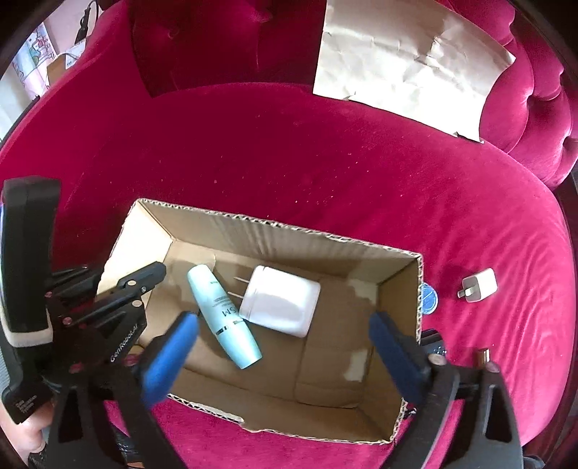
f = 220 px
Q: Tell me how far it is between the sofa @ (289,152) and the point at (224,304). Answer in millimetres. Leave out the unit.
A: 171
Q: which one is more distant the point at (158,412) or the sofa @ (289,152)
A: sofa @ (289,152)
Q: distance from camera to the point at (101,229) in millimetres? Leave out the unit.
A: 203
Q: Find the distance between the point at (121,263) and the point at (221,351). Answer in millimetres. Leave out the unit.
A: 105
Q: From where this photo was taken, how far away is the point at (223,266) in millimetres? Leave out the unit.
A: 183
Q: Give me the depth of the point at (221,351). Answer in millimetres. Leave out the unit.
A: 160
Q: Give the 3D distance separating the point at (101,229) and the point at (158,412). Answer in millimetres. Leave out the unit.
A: 217
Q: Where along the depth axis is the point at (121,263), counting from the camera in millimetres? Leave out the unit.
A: 133
